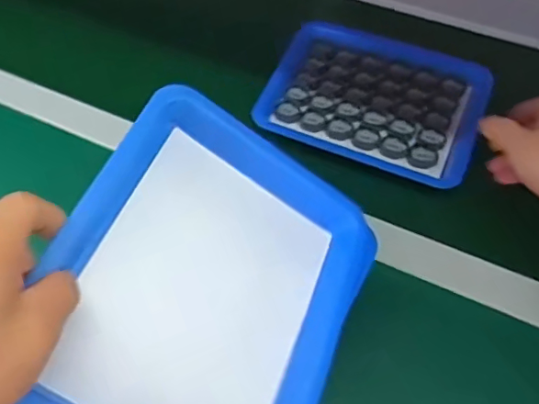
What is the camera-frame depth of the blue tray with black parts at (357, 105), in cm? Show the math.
Opposite edges: (275, 69), (477, 136)
Real size across the view ≈ 23.5 cm
Size in pixels = √((477 - 275)² + (136 - 69)²) = 213 px
Focal length ≈ 530 px
Distance from the camera = focal length × real size / size in pixels = 530 × 23.5 / 213 = 58.5 cm
